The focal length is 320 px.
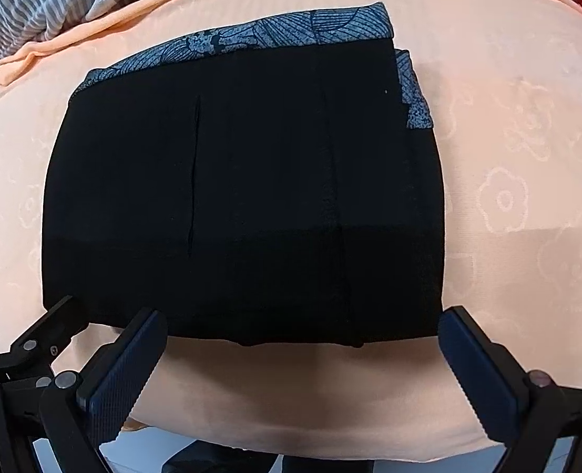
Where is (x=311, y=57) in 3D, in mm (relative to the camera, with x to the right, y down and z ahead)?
(11, -104, 168)

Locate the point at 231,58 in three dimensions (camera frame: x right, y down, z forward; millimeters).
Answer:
(-38, -110, 178)

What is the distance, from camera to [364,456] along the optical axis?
0.21 metres

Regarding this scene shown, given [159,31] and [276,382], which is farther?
[159,31]

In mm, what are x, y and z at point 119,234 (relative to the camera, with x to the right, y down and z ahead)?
(-104, 0, 177)

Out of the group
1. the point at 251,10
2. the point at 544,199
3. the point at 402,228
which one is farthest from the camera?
the point at 251,10

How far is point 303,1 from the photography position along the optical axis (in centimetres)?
25.5

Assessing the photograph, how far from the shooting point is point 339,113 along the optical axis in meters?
0.16

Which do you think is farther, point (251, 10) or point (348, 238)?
point (251, 10)

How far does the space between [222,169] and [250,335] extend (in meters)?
0.09

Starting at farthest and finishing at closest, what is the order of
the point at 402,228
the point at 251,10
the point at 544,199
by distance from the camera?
the point at 251,10 > the point at 544,199 > the point at 402,228

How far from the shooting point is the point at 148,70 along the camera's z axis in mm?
187

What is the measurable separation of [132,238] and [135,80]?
0.366ft

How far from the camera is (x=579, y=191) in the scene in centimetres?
18.5

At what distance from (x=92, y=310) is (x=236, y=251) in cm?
11.1

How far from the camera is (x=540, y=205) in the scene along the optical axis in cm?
19.2

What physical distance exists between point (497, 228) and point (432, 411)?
142mm

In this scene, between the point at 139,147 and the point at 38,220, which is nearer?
the point at 139,147

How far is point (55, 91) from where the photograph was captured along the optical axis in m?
0.31

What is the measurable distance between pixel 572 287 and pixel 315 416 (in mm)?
222

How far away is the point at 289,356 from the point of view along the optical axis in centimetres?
21.9

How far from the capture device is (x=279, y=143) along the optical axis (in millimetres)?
167

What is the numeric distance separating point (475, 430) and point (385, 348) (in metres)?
0.11
